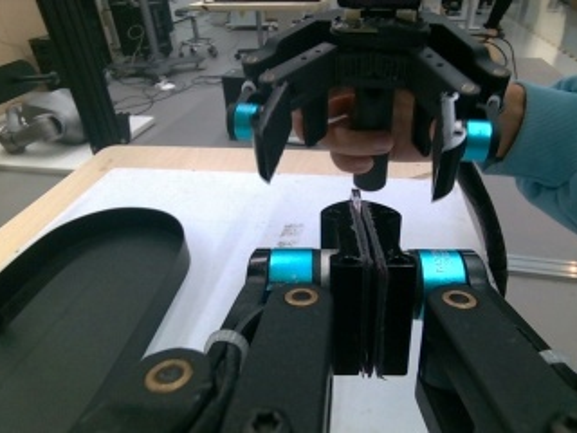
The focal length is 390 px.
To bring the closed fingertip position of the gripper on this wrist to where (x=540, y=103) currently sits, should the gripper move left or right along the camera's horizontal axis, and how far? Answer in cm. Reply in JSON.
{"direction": "right", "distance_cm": 14.7}

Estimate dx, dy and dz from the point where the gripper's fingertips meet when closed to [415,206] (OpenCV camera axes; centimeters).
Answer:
(14.1, -2.0, 36.6)

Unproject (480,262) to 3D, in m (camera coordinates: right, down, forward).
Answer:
(0.042, 0.010, 0.083)

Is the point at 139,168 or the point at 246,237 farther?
the point at 139,168

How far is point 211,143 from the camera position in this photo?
2.169 m

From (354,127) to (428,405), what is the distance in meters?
0.191

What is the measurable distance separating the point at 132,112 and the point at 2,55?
30.88 inches

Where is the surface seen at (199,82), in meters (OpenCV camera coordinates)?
(-0.685, -1.042, 3.091)

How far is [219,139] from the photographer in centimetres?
219.6

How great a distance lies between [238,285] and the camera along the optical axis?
383 millimetres

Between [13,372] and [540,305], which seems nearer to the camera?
[13,372]

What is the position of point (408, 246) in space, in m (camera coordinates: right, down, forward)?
(0.131, 0.032, 0.417)

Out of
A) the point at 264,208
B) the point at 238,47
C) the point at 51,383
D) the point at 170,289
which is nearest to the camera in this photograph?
the point at 51,383

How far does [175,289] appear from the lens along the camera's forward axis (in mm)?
378

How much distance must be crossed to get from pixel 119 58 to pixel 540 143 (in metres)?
3.714

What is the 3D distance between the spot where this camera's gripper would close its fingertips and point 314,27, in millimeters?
140

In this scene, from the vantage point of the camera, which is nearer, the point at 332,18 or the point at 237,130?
the point at 237,130

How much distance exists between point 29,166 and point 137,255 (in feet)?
6.357

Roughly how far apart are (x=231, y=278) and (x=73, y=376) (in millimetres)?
148

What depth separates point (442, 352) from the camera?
6.4 cm

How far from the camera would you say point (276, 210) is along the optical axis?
0.486 meters

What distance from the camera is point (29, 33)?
2611 mm

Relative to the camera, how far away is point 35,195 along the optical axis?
183.4 cm

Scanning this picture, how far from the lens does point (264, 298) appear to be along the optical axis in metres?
0.083

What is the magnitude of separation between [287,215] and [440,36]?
1.003 feet

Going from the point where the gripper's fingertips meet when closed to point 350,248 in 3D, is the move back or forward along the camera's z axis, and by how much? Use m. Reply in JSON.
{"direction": "back", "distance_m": 0.024}

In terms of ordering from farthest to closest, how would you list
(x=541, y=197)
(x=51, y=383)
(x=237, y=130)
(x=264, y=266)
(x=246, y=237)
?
(x=246, y=237) → (x=51, y=383) → (x=541, y=197) → (x=237, y=130) → (x=264, y=266)
